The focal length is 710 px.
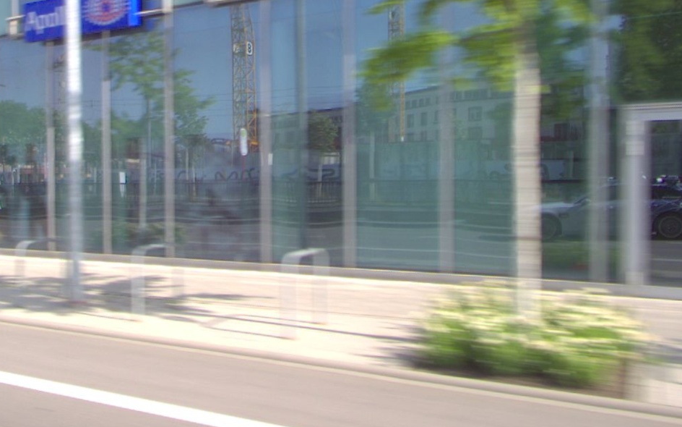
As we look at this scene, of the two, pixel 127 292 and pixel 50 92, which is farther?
pixel 50 92

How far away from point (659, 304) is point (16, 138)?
205 ft

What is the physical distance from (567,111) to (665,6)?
3055 millimetres

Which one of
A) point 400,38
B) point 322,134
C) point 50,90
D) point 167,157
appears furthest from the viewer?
point 322,134

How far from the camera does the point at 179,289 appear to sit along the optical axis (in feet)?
33.6

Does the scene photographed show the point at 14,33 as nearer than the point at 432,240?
Yes

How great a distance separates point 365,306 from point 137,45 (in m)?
10.9

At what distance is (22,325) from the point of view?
788 centimetres

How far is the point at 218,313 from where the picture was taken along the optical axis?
8747mm

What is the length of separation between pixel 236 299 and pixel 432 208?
2145cm

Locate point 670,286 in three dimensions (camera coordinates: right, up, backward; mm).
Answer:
(4097, -883, -9927)

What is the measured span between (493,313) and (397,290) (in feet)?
9.20

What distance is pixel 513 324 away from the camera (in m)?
6.43

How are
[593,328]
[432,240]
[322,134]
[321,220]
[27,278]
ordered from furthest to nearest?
[322,134]
[321,220]
[432,240]
[27,278]
[593,328]

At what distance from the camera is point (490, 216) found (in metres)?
23.9

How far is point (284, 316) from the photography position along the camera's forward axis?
8676 mm

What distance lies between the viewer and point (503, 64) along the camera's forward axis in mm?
8138

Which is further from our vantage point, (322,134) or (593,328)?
(322,134)

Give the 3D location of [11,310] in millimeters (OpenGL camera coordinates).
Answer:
(-4222, -1218, -8604)

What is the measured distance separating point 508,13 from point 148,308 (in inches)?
212

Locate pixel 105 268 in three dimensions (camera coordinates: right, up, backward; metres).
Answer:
(-4.25, -0.97, -12.35)

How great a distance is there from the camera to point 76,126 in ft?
29.2

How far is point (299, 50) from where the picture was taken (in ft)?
51.1
